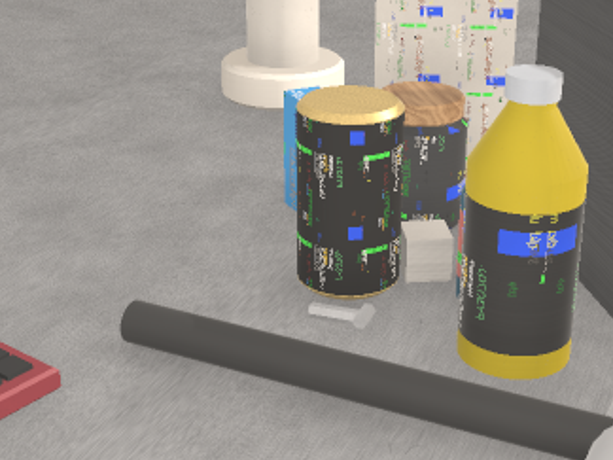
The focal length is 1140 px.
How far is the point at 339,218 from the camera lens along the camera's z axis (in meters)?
0.687

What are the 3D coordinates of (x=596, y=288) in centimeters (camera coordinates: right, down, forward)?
(18.3, 3.7, 70.8)

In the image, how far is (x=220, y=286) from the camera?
2.398ft

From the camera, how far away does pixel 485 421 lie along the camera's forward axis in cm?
56.2

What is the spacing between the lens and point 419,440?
57.5 cm

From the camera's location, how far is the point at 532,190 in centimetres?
57.9

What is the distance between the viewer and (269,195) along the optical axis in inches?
34.17

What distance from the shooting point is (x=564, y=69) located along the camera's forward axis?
2.394ft

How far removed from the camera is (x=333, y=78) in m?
1.062

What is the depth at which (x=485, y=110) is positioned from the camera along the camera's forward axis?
83.6cm
